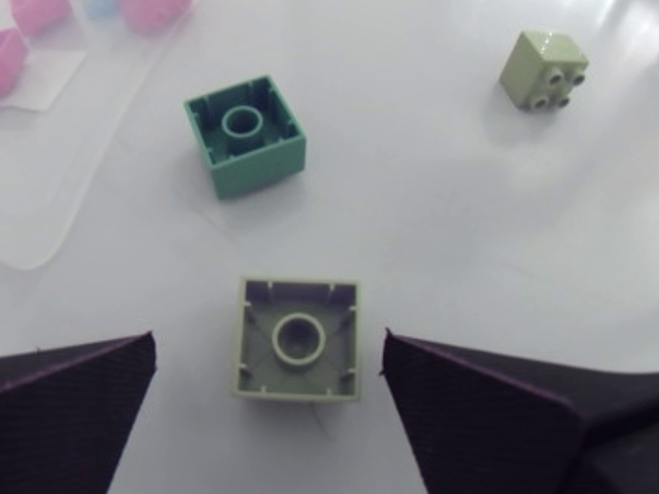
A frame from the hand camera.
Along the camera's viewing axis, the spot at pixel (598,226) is fifteen centimetres out.
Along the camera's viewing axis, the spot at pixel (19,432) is four centimetres out.
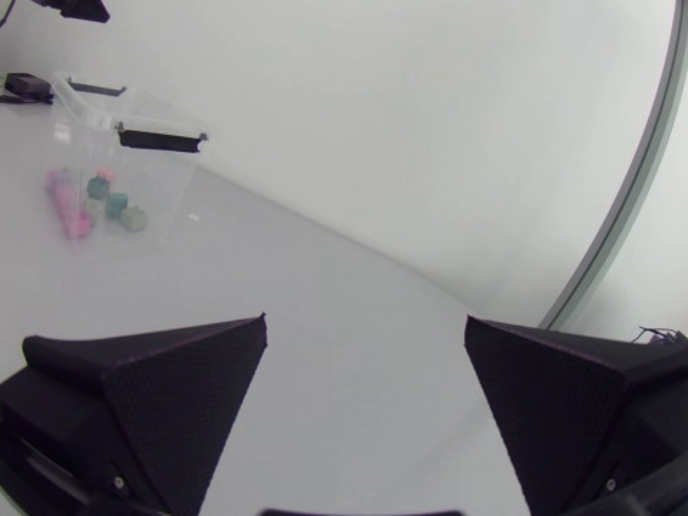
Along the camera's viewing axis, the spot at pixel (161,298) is thirty-three centimetres out.
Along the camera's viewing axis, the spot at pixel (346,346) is forty-two centimetres out.
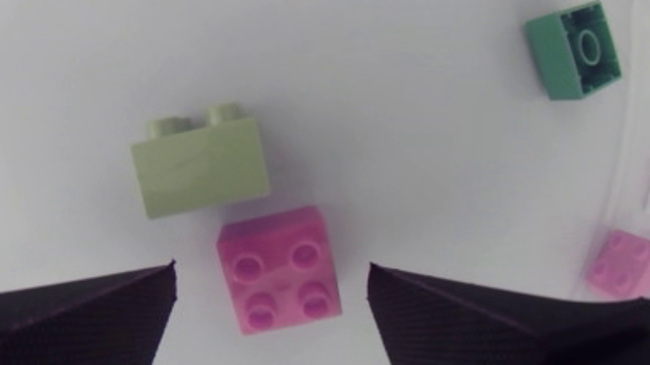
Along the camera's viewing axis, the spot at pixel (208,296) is twelve centimetres out.
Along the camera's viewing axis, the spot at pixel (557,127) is fourteen centimetres out.
